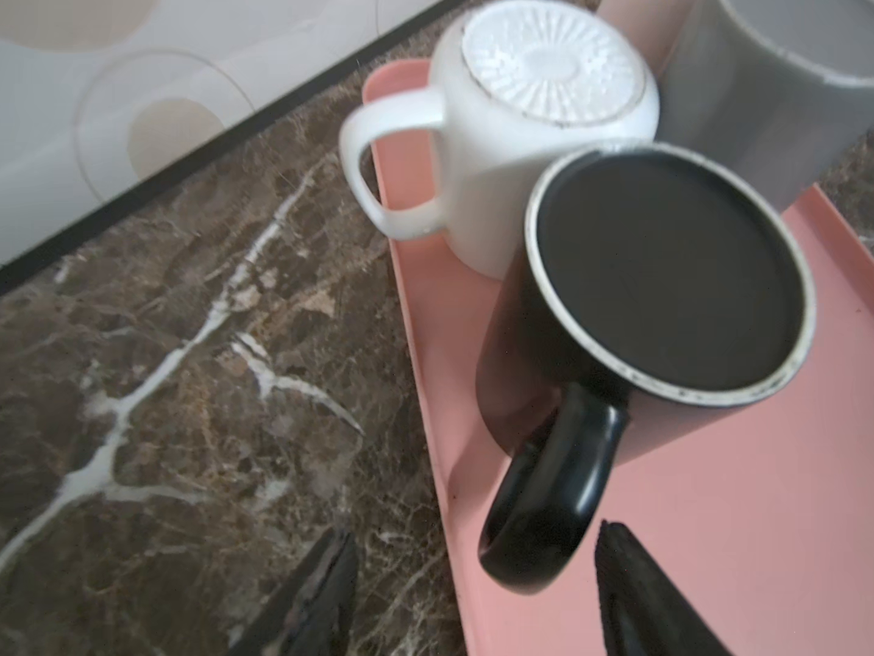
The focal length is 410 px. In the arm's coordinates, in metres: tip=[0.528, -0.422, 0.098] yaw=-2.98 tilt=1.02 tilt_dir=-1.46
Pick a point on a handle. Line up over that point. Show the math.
Handle: at (557, 471)
Spot straight below the gripper: (458, 560)
Offset right in the image ~ 0.019 m
Offset up in the image ~ 0.014 m
Image right, in the arm's axes = (cos(yaw), sin(yaw)) = (cos(-2.98), sin(-2.98)) = (-0.987, -0.161)
Image up, in the arm's axes = (-sin(yaw), cos(yaw)) = (0.161, -0.987)
Move = offset right * image right + offset up * image up = 0.019 * (-0.987, -0.161) + 0.014 * (0.161, -0.987) = (-0.016, -0.017) m
Target = tip + move = (0.528, -0.422) + (-0.016, -0.017) = (0.512, -0.439) m
Length of the move = sqrt((-0.016)**2 + (-0.017)**2) = 0.023 m
Already lined up (within 0.02 m)? 0.023 >= 0.02, so no
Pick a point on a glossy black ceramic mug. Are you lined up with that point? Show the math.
Glossy black ceramic mug: at (655, 314)
Spot straight below the gripper: (458, 560)
Offset right in the image ~ 0.042 m
Offset up in the image ~ 0.046 m
Image right, in the arm's axes = (cos(yaw), sin(yaw)) = (cos(-2.98), sin(-2.98)) = (-0.987, -0.161)
Image up, in the arm's axes = (-sin(yaw), cos(yaw)) = (0.161, -0.987)
Move = offset right * image right + offset up * image up = 0.042 * (-0.987, -0.161) + 0.046 * (0.161, -0.987) = (-0.034, -0.052) m
Target = tip + move = (0.528, -0.422) + (-0.034, -0.052) = (0.494, -0.474) m
Length of the move = sqrt((-0.034)**2 + (-0.052)**2) = 0.062 m
Lined up (within 0.02 m)? 0.062 >= 0.02, so no
